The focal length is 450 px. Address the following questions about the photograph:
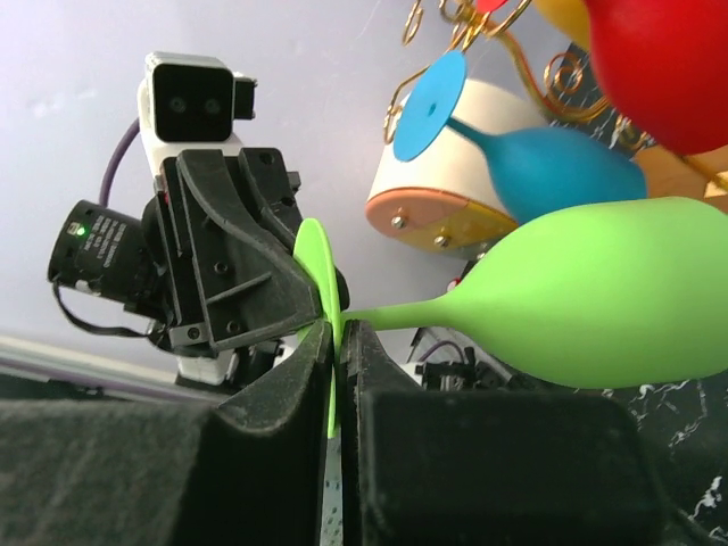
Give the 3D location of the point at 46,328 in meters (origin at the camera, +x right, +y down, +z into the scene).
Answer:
(-0.517, 0.082, 0.718)

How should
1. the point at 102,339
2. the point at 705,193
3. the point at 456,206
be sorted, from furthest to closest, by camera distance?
the point at 102,339, the point at 456,206, the point at 705,193

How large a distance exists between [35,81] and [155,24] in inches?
7.18

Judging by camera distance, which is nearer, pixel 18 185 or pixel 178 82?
pixel 178 82

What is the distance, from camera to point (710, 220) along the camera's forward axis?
6.03 inches

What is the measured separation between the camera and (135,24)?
62.4 cm

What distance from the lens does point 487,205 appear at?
1.777ft

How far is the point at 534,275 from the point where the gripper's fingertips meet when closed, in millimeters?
71

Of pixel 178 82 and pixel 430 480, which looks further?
pixel 178 82

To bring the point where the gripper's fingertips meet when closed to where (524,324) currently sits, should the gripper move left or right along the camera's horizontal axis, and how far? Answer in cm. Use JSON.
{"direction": "right", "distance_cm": 6.5}

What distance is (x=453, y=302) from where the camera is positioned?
0.17 metres

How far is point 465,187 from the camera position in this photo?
536mm

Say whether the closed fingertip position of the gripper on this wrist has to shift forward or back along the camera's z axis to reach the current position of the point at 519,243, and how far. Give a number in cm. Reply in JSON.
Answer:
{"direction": "forward", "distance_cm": 2.3}

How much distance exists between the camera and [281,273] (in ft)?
0.58

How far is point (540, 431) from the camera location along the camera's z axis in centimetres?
3.2

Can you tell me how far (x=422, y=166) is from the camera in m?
0.55

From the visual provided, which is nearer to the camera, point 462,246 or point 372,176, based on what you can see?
point 462,246

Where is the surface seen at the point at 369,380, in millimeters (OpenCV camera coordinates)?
(1, 20, 87)

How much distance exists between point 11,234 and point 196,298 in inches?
24.81

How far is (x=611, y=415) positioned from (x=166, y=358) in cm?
83.9

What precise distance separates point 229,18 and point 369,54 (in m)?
0.22

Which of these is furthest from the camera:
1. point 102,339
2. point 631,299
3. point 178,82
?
point 102,339

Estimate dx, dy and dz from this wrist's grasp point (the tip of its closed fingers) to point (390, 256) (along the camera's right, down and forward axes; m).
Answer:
(0.056, -0.055, 0.678)

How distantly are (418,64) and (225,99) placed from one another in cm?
57.2

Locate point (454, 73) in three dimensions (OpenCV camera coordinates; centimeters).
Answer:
(5.4, -12.3, 26.8)

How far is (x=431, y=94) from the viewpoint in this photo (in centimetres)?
29.4

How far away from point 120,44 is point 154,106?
1.721 ft
